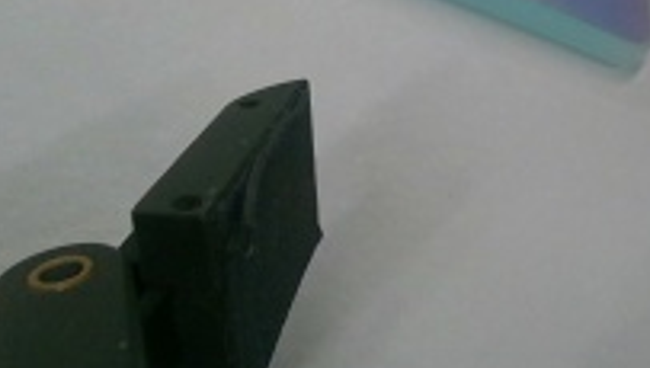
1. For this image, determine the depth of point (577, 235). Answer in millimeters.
164mm.
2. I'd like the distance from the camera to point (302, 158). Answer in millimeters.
99mm.
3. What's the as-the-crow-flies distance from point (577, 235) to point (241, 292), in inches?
4.4in.
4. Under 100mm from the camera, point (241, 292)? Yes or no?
Yes.
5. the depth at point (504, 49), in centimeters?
18.4cm.
